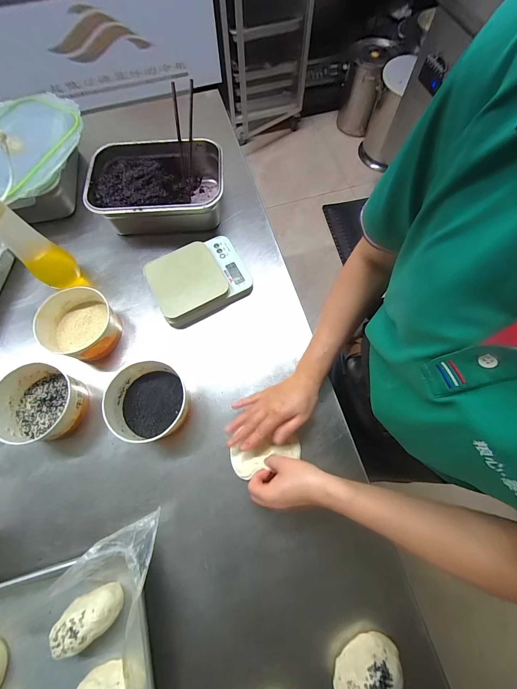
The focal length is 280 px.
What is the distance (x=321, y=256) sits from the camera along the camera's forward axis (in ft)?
5.007

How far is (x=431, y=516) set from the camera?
31.4cm

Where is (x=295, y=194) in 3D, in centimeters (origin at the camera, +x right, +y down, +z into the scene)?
(20.9, -84.8, 158.2)

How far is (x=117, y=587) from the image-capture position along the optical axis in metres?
0.402

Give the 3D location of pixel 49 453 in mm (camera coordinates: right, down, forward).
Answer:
(-358, 187, 479)

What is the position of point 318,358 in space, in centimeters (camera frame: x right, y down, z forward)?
(9.4, 2.1, 43.9)

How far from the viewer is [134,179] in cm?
61.0

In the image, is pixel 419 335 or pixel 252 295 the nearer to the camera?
pixel 419 335

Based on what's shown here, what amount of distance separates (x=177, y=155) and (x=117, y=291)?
0.349 metres

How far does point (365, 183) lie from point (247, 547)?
187.0cm

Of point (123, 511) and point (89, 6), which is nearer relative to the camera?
point (123, 511)

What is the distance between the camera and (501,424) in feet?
0.604

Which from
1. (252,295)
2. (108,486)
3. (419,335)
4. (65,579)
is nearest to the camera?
(419,335)

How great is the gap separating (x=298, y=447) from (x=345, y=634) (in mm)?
257

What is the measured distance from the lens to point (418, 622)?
0.384m

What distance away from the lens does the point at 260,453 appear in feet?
1.513

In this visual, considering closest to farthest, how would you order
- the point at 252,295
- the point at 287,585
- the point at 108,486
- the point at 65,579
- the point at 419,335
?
the point at 419,335 < the point at 65,579 < the point at 287,585 < the point at 108,486 < the point at 252,295

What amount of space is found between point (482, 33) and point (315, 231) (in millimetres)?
1546

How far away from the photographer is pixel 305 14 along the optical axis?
122.7 centimetres

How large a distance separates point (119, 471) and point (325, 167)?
179.4cm

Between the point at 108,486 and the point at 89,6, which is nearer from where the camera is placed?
the point at 108,486

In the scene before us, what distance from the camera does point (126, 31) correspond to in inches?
54.72

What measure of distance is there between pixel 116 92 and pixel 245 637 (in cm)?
258.7
